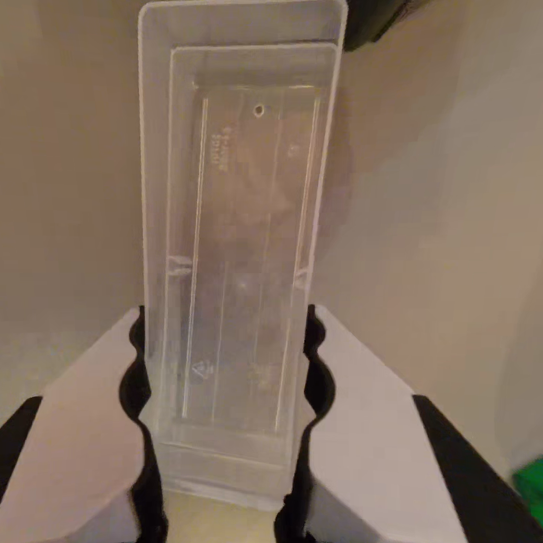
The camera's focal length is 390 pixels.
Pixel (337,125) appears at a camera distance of 0.177 m.
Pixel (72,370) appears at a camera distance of 0.090 m.
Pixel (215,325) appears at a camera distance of 0.158 m.
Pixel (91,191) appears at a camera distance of 0.160 m.
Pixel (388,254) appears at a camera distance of 0.186 m.
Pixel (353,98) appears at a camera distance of 0.177 m.
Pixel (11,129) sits 0.153 m from the camera.
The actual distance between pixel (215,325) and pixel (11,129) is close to 0.110 m.
